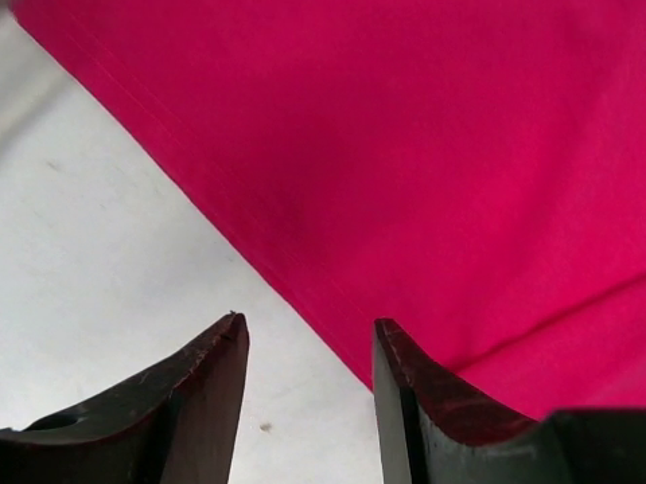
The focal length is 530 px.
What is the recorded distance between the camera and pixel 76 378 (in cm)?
29.1

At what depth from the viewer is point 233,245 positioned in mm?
241

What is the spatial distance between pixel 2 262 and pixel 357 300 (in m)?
0.180

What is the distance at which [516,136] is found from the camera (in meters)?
0.203

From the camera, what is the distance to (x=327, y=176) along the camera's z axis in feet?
0.725

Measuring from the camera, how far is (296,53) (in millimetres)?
203

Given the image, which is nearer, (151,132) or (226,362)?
(226,362)

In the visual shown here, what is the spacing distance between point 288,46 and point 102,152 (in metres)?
0.095

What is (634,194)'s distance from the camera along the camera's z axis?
0.668ft

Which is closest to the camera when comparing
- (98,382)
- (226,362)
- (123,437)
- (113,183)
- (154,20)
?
(123,437)

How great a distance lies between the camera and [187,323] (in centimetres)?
26.3

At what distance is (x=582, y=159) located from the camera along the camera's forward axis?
0.663 ft

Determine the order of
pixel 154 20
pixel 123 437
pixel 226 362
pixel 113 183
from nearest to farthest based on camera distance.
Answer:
pixel 123 437, pixel 226 362, pixel 154 20, pixel 113 183

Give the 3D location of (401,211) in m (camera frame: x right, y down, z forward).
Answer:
(0.033, -0.012, 0.222)

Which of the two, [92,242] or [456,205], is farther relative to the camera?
[92,242]

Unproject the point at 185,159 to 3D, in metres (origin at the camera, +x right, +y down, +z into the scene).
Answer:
(-0.059, -0.035, 0.227)

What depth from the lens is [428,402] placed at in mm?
85

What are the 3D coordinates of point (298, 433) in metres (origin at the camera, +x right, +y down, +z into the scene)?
(-0.014, 0.105, 0.284)

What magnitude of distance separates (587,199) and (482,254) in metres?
0.046

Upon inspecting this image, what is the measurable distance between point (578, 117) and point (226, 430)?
0.540 ft

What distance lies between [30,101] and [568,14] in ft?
0.701

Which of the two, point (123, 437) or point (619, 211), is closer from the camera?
point (123, 437)

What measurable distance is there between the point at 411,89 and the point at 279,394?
16.5 cm
